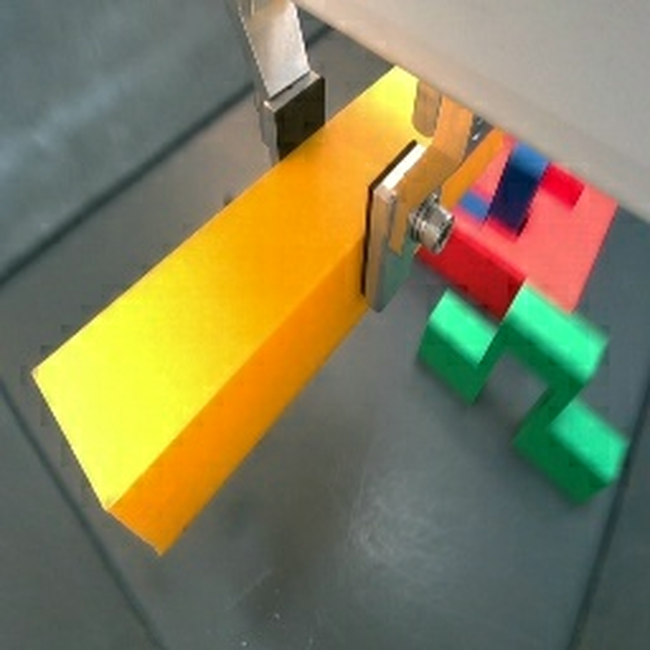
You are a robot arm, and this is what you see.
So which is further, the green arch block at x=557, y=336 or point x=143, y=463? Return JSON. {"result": "green arch block at x=557, y=336"}
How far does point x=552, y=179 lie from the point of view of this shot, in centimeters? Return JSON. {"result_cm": 41.7}
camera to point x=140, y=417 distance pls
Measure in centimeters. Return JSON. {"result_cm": 9.6}
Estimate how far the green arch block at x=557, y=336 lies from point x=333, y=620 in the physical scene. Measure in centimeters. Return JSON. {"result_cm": 21.9}
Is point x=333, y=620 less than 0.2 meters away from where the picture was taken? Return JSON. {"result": false}
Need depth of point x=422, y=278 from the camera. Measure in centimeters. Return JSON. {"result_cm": 42.1}
